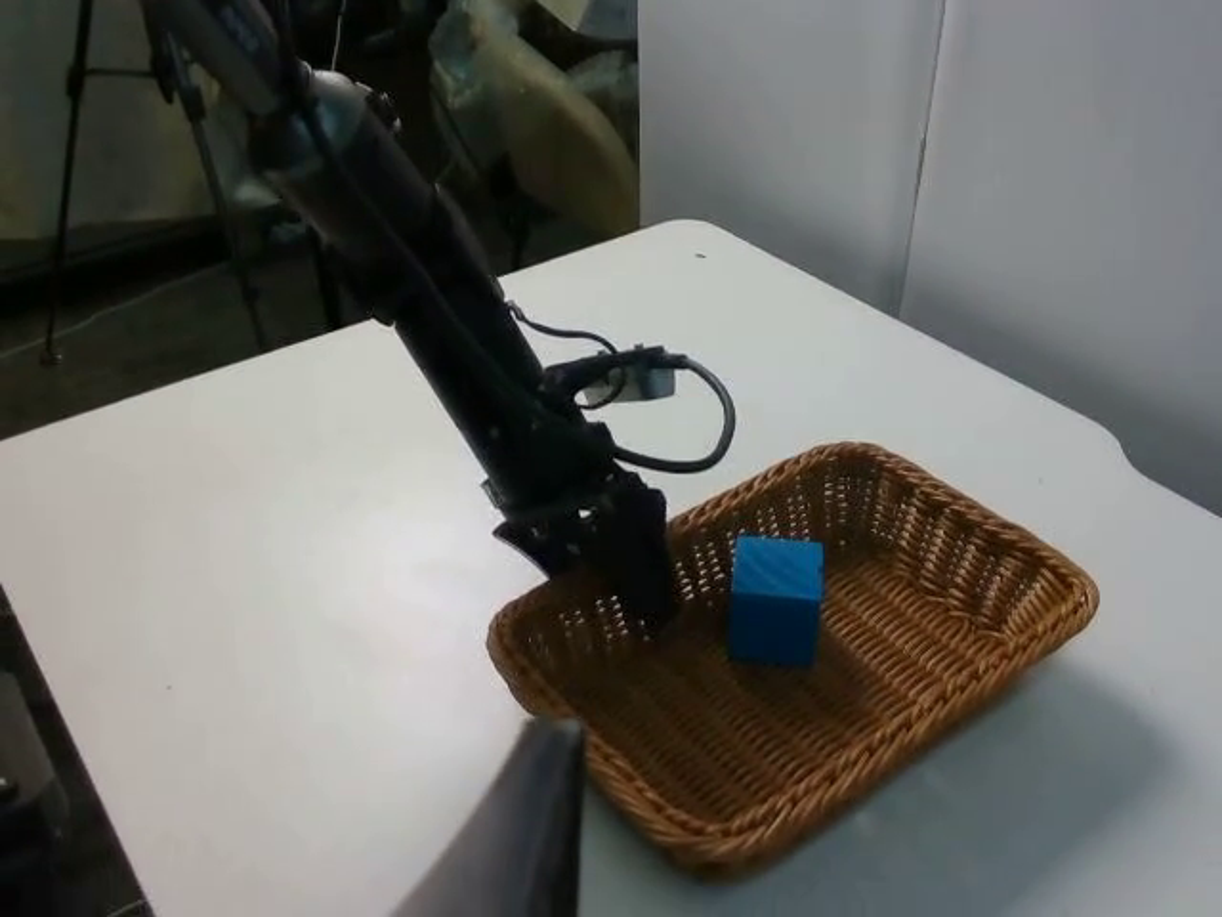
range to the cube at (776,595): 63 centimetres
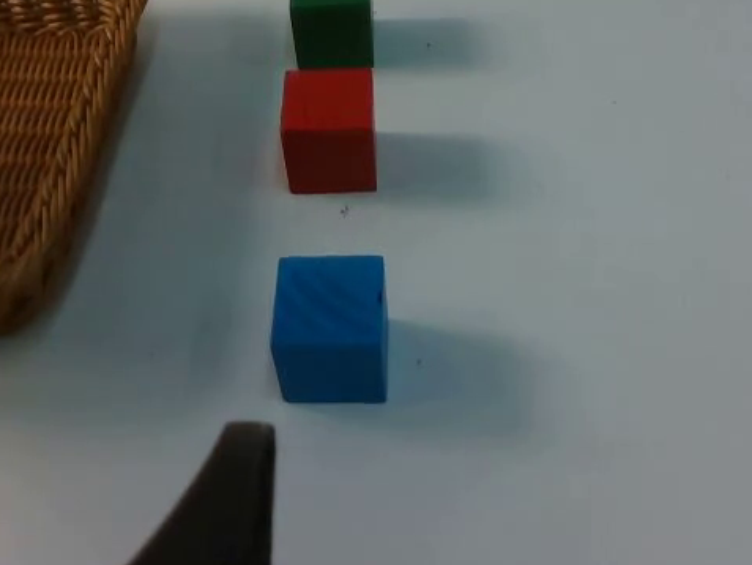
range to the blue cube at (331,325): 42 centimetres
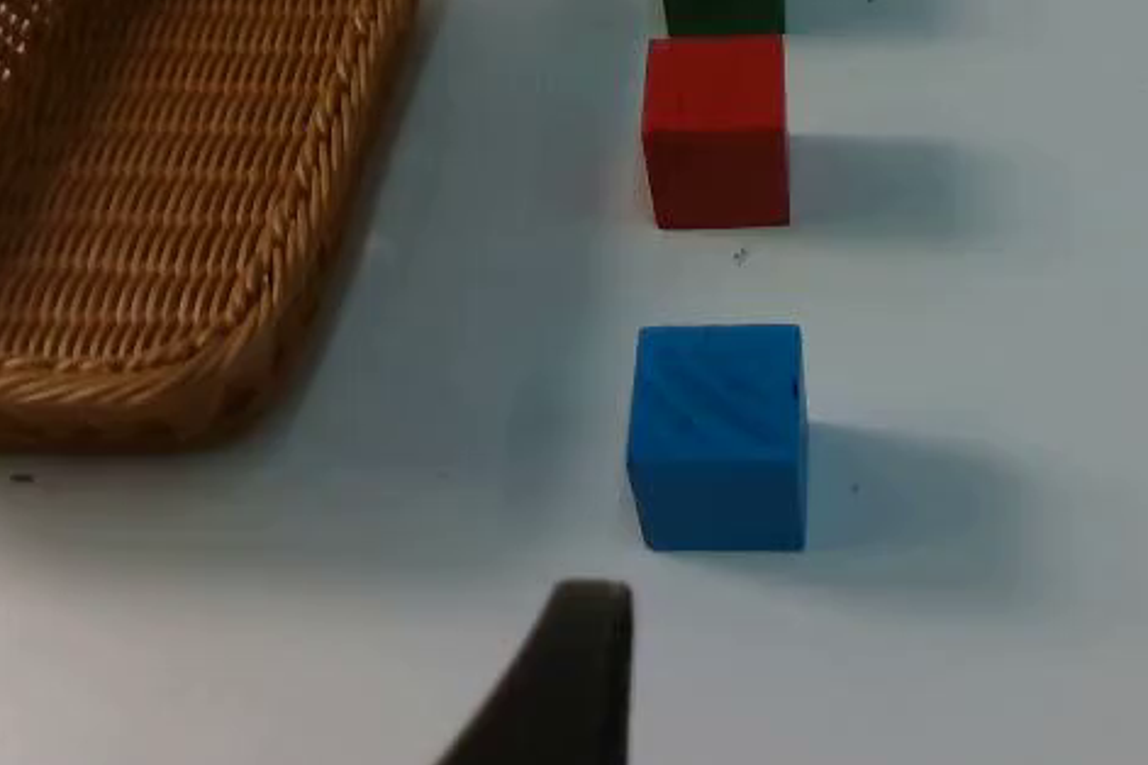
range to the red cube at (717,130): 50 centimetres
